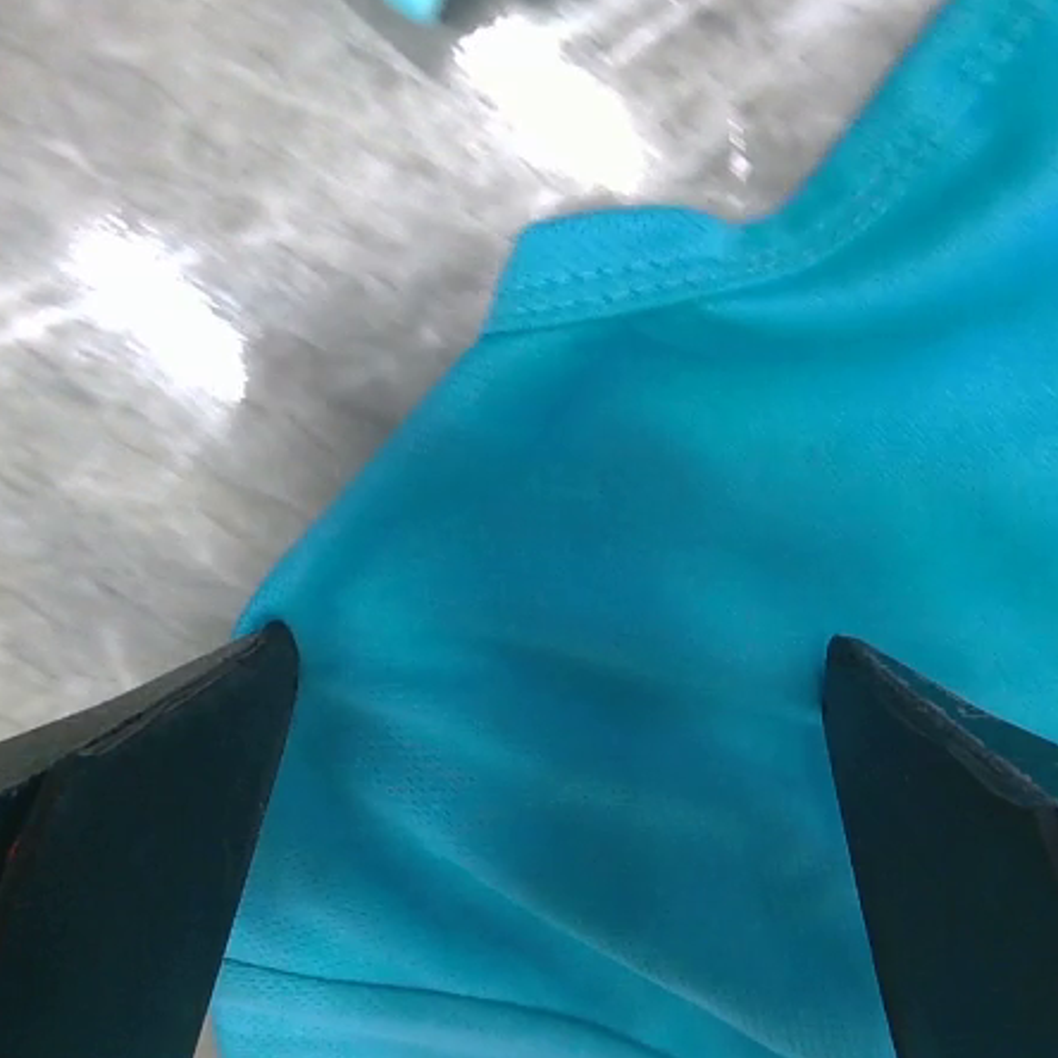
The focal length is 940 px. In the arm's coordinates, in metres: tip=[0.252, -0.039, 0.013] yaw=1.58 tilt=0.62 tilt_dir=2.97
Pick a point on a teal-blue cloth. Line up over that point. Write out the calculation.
Teal-blue cloth: at (999, 413)
Going straight down, the gripper lands at: (546, 624)
Gap right in the picture ≈ 0.077 m
Gap up in the picture ≈ 0.036 m
Picture right, in the arm's axes = (cos(yaw), sin(yaw)) = (cos(1.58), sin(1.58)) = (-0.009, 1.000)
Picture up, in the arm's axes = (-sin(yaw), cos(yaw)) = (-1.000, -0.009)
Move = gap right · picture right + gap up · picture up = 0.077 · (-0.009, 1.000) + 0.036 · (-1.000, -0.009) = (-0.037, 0.077) m
New position = tip + move = (0.252, -0.039) + (-0.037, 0.077) = (0.215, 0.038) m
Length of the move = √((-0.037)² + 0.077²) = 0.085 m
Lined up before moving (within 0.02 m)? 0.085 ≥ 0.02, so no
